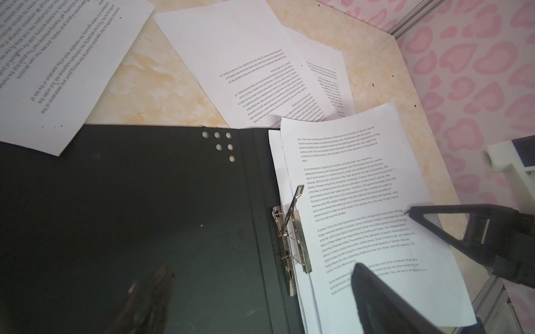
Prompt: If the gripper is at the image centre, which way, left or right, must it move in the image to reach the black folder located at <142, 198>?
Response: left

Prompt: Say the black folder located at <142, 198> is blown leftward. Does it drift toward the middle or the edge of the image?
Response: the edge

